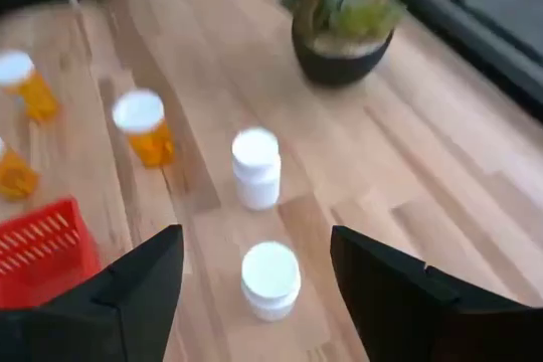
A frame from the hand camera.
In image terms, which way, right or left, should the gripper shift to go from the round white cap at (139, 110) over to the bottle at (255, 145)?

right

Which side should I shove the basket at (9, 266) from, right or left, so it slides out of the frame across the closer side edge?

right

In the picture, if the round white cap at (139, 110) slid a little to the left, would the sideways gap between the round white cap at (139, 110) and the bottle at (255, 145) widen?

yes

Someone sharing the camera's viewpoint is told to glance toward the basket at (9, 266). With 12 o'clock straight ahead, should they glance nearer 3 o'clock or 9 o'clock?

9 o'clock

